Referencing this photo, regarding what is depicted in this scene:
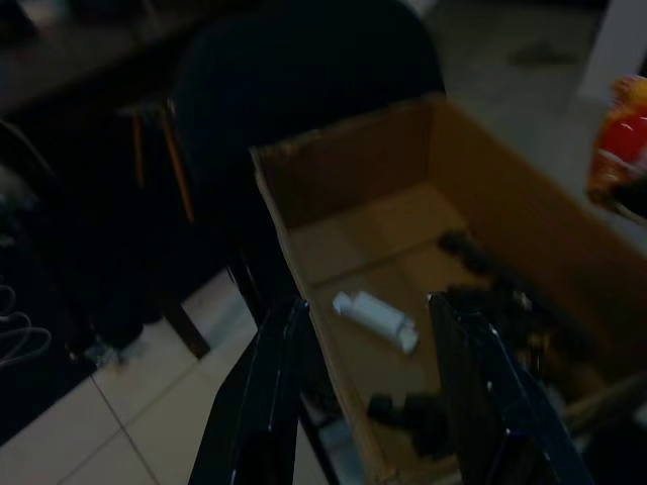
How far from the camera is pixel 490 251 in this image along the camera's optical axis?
604 mm

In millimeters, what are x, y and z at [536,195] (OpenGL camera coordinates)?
(240, 55, -478)

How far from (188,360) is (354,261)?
0.573m

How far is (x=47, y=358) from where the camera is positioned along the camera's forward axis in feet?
3.387

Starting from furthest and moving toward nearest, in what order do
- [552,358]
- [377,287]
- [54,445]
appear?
1. [54,445]
2. [377,287]
3. [552,358]

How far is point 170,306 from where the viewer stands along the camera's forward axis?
853 millimetres

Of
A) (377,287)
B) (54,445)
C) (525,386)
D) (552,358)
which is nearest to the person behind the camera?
(525,386)

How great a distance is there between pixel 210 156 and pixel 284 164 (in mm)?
104

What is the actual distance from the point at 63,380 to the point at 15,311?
30.5 cm

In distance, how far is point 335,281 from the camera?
0.614m

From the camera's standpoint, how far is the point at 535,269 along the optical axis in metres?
0.520

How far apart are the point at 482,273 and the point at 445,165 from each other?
18.9 cm

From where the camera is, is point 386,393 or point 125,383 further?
point 125,383

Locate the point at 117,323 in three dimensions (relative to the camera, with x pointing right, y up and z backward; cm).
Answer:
(-54.7, -20.9, -105.4)

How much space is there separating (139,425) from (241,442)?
3.287ft

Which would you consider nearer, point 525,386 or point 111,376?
point 525,386

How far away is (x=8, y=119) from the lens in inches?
20.30

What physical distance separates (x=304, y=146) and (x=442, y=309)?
20.44 inches

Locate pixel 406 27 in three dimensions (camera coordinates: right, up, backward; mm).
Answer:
(114, 319, -609)

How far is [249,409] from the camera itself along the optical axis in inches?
2.70

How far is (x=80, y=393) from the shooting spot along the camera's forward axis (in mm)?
966

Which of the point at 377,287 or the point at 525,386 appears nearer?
the point at 525,386

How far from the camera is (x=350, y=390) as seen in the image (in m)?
0.333
